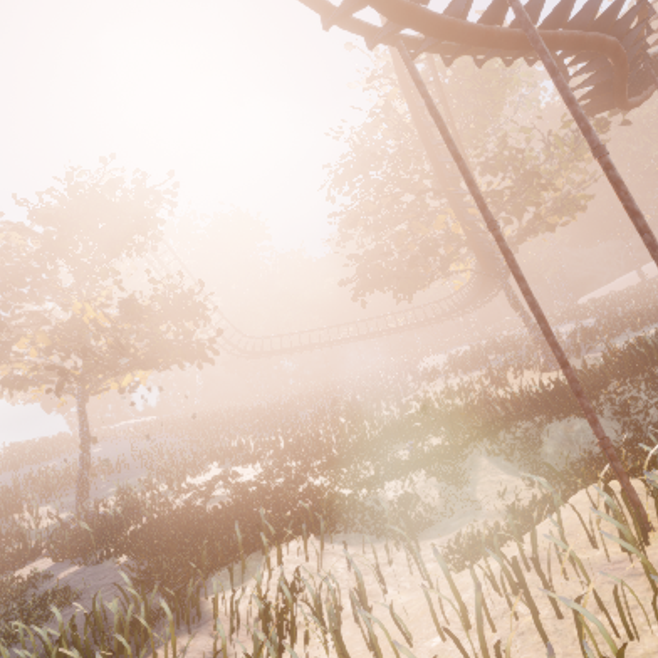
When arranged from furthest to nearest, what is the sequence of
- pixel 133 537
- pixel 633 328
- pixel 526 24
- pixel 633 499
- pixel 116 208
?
pixel 633 328
pixel 116 208
pixel 133 537
pixel 633 499
pixel 526 24

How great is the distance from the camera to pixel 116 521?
2179 cm

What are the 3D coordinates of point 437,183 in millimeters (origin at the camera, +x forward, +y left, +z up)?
(28840, -5880, 7872)

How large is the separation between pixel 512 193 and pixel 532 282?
5292cm

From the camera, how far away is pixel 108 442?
170ft

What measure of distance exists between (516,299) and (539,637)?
85.0ft

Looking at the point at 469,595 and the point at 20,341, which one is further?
the point at 20,341

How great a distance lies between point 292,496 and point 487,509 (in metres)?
8.29

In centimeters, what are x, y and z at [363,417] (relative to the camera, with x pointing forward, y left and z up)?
(2975, -192, -486)

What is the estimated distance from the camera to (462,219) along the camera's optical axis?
86.4 feet

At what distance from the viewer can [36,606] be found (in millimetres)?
14737

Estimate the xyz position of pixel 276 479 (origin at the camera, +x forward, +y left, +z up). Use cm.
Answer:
(2209, 214, -612)

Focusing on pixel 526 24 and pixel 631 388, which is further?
pixel 631 388

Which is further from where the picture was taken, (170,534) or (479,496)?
(170,534)

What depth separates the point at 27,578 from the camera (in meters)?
17.5

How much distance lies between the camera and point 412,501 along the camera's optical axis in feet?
44.4

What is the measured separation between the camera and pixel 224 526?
16.9 meters

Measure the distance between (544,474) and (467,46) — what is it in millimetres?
11013

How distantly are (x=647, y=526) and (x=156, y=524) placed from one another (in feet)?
52.8

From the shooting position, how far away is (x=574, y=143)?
91.5ft

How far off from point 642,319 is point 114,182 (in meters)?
35.2

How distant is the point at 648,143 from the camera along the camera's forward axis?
61144 mm

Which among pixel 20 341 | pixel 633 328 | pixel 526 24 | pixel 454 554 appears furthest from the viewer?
pixel 633 328
